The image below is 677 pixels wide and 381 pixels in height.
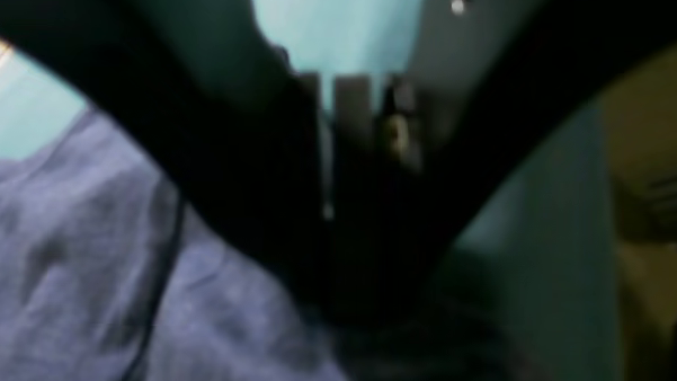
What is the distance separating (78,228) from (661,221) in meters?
0.847

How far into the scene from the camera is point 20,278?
0.230 metres

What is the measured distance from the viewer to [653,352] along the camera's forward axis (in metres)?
0.745

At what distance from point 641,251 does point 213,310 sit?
842 millimetres

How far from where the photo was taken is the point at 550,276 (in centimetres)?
11.1

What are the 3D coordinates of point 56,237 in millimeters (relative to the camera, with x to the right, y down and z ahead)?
(-108, 18, 228)

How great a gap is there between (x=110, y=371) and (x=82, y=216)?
95 mm

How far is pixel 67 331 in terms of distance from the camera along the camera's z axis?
17.4 cm

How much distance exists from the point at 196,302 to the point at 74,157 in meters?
0.172

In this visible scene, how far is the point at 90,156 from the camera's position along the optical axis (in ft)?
0.885

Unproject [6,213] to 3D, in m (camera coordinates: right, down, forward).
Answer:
(-0.167, 0.012, 0.301)

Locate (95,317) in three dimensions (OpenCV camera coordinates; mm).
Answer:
(-70, 37, 170)

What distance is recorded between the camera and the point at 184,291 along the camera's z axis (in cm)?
15.2

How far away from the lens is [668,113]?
0.979 meters

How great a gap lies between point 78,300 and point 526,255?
0.138 metres

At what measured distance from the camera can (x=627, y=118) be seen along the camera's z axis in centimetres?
102.5

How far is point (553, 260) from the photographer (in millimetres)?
113
